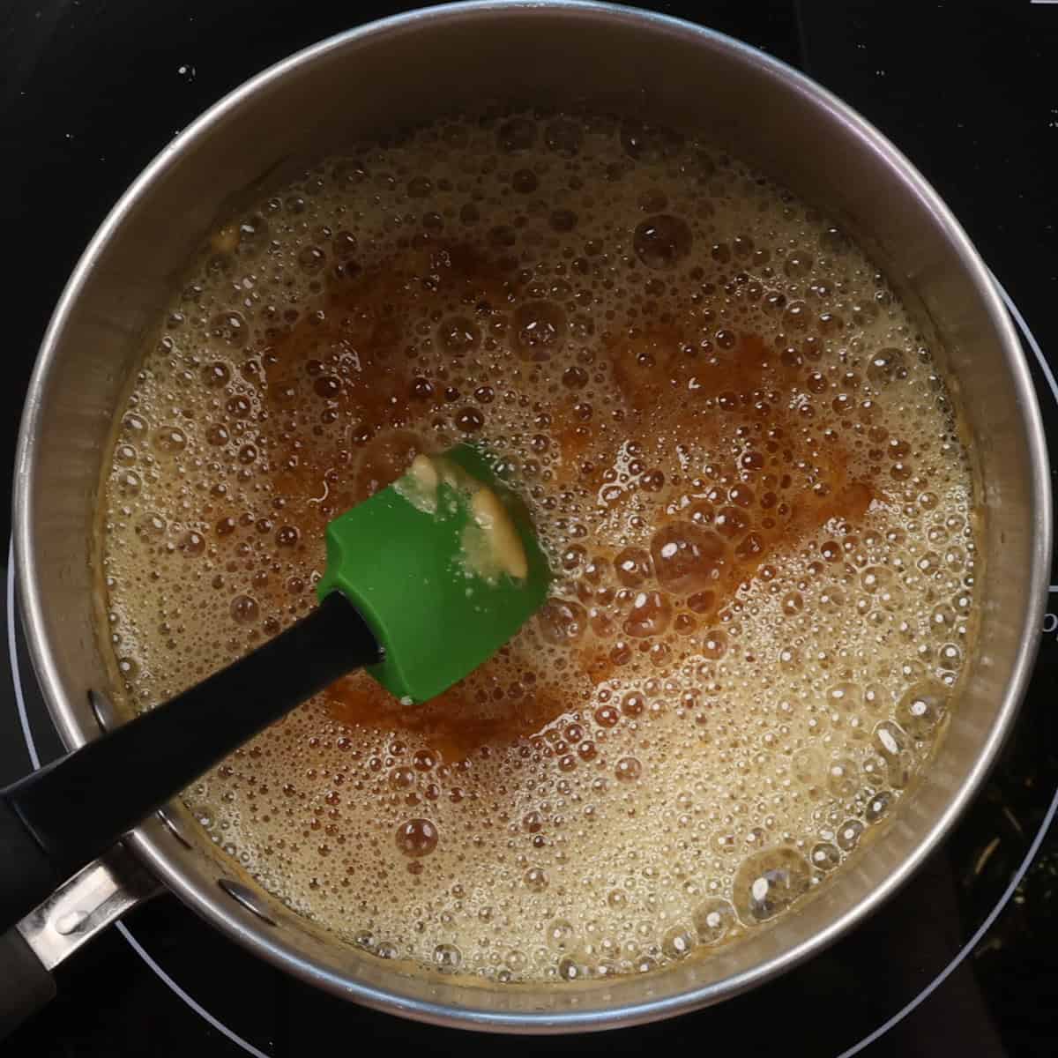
Grasp planning: width of the green spatula head located at x=437, y=569? In inches, please.
Answer:
Roughly 1.8 in
need width of the bubble located at x=687, y=556
In inches, please.
Answer:
Roughly 0.6 in
The bubble located at x=687, y=556 and the green spatula head located at x=437, y=569: distance? In inches, please.
Answer:
Roughly 2.3 in
